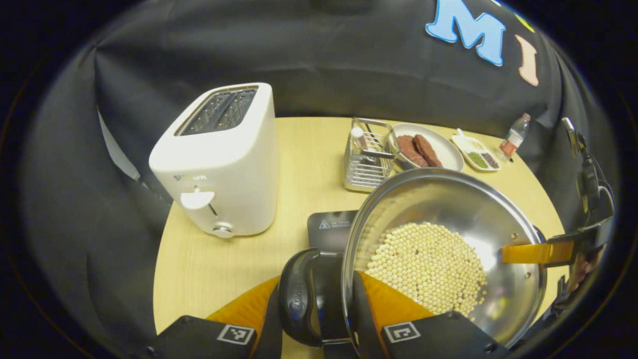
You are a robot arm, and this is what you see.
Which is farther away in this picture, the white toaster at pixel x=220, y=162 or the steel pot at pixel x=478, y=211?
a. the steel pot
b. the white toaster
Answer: a
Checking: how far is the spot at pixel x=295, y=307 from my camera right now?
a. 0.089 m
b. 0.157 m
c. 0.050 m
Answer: a
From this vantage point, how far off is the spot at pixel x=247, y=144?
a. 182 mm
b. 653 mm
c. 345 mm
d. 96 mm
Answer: a
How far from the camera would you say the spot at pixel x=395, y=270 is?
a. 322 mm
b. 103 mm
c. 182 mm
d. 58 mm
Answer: c
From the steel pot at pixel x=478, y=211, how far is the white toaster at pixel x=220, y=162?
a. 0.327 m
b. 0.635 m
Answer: a
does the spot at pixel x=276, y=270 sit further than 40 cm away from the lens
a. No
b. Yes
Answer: a
